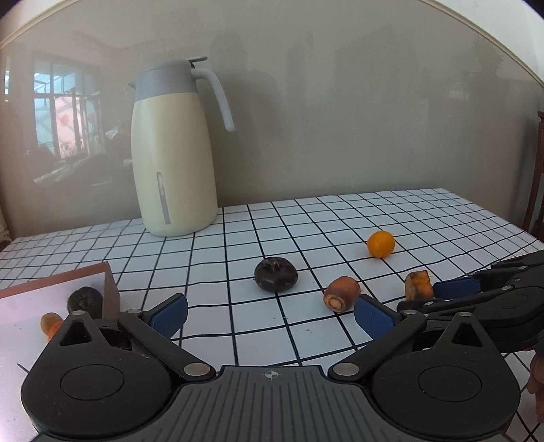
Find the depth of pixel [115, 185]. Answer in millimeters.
Somewhere near 446 mm.

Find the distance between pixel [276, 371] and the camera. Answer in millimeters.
About 61 mm from the camera.

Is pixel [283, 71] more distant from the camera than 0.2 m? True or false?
True

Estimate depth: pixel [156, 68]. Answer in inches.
Pixel [156, 68] sits about 10.8 in away.

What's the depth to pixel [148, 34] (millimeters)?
Somewhere near 334 mm.

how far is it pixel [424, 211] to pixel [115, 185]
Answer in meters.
I'd say 0.620 m.

